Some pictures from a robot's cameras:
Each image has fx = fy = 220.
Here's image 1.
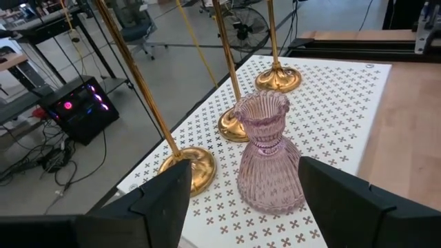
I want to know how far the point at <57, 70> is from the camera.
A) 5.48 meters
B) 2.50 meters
B
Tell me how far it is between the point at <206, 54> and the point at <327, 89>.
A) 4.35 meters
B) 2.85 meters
B
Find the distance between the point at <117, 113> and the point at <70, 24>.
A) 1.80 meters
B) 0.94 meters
B
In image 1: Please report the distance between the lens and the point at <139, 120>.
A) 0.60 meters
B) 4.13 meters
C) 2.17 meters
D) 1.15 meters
C
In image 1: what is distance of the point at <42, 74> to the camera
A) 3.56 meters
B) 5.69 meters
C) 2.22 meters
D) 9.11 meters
C
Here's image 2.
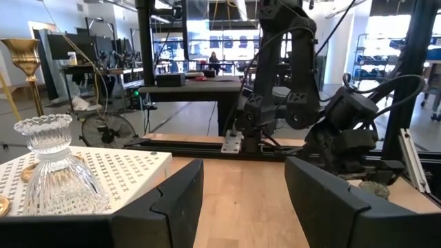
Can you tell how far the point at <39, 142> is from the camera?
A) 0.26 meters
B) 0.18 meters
B
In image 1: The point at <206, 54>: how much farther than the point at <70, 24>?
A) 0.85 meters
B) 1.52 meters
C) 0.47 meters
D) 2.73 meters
A
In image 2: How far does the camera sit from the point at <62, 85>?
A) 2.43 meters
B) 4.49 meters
B
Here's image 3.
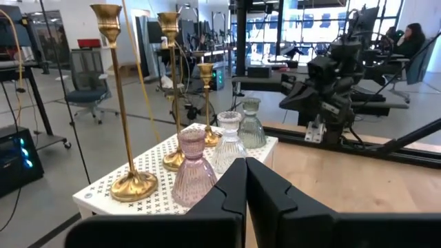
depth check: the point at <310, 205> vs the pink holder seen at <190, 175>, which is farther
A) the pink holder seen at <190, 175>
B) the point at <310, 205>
A
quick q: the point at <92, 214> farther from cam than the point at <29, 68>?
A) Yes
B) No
B
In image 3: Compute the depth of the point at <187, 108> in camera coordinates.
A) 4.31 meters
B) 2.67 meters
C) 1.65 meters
B
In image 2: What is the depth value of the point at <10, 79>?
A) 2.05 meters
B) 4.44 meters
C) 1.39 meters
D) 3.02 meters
B
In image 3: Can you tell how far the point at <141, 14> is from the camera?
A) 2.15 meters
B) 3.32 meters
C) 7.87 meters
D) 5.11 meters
D
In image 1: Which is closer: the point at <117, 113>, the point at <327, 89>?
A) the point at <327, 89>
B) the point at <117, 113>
A
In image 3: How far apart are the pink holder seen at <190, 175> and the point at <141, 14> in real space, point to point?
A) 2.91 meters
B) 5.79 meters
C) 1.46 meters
B
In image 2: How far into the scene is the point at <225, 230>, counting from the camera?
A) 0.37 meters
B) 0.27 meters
A
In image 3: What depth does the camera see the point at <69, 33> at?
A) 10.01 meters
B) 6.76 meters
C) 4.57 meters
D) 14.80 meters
C
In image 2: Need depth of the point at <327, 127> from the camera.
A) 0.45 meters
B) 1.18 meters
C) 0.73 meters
A
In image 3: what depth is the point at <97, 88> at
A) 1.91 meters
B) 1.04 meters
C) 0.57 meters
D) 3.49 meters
D
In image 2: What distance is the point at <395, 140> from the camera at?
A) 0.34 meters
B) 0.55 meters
B
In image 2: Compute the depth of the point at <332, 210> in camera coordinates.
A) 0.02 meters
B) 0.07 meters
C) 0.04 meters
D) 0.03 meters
B
